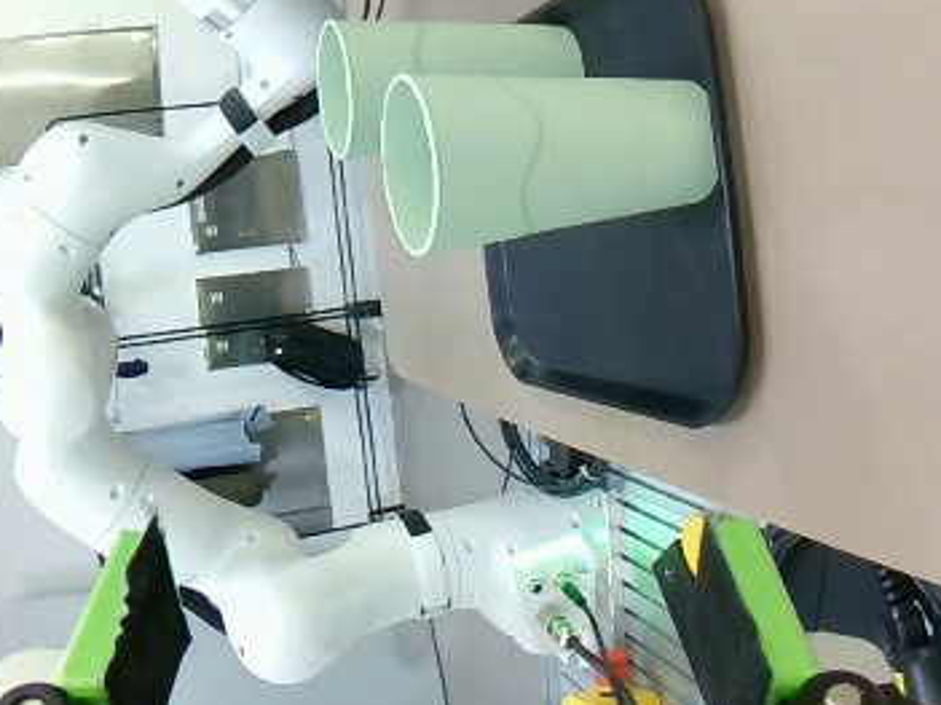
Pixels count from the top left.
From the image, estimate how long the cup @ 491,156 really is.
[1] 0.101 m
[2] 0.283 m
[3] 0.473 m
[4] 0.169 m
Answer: 4
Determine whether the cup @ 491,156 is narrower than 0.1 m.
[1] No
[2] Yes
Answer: 2
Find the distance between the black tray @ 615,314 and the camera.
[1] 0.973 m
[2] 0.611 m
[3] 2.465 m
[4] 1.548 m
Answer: 2
